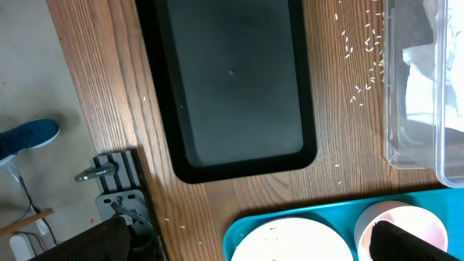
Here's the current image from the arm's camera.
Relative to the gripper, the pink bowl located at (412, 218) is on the right.
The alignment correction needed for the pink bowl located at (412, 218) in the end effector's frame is 21.9 cm to the right and 17.1 cm down.
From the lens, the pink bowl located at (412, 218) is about 34.1 cm away.
